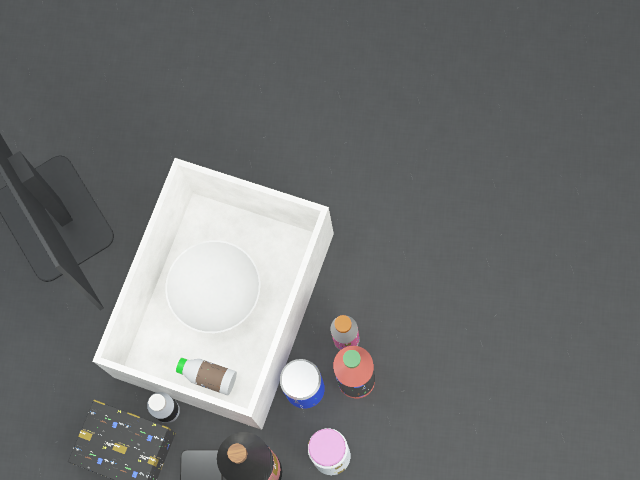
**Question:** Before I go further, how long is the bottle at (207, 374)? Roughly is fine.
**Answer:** About 11 centimetres

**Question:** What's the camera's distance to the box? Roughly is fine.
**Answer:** About 229 centimetres

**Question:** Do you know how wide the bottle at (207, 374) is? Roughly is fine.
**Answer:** About 5 centimetres

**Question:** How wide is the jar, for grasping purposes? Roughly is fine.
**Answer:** About 7 centimetres

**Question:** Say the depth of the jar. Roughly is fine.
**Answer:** About 219 centimetres

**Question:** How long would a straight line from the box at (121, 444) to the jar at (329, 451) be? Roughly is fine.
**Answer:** About 39 centimetres

